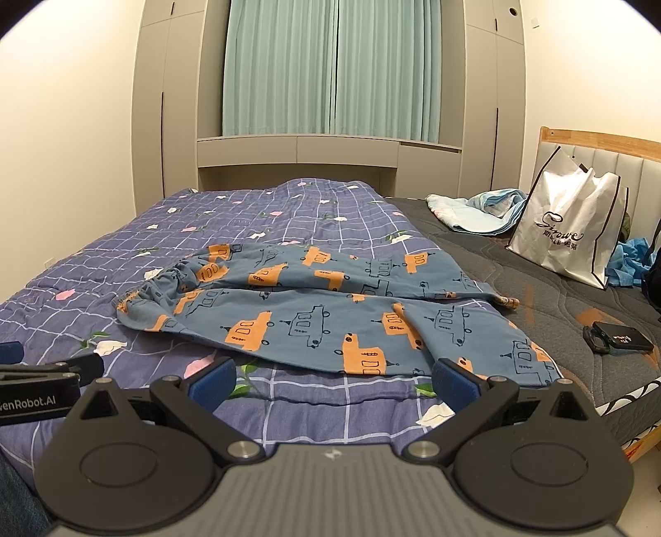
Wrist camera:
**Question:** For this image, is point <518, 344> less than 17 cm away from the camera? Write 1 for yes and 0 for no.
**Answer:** 0

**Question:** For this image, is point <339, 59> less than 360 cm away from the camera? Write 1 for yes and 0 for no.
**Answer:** 1

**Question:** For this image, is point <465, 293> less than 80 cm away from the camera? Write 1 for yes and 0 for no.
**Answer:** 1

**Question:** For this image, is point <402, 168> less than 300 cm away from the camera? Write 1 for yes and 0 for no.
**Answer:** 1

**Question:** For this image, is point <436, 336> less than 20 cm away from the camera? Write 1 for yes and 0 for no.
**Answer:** 0

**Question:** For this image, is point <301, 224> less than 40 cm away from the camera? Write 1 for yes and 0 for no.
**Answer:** 0

